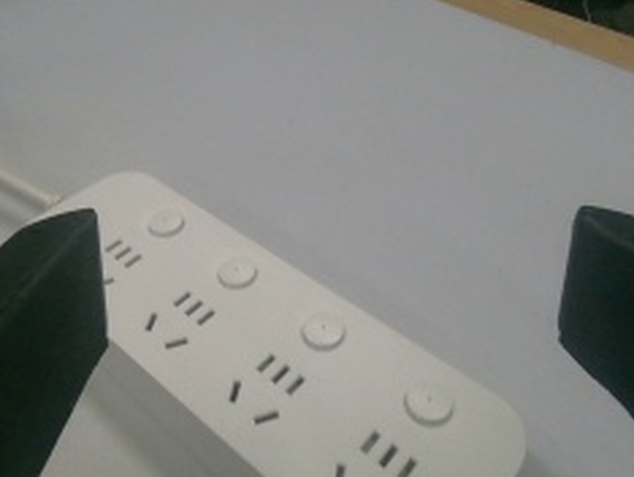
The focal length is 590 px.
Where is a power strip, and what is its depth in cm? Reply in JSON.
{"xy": [337, 426], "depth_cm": 17.8}
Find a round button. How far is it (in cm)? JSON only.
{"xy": [429, 402], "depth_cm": 18.1}
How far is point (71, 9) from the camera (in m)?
0.49
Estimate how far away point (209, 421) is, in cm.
18.1
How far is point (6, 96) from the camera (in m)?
0.39
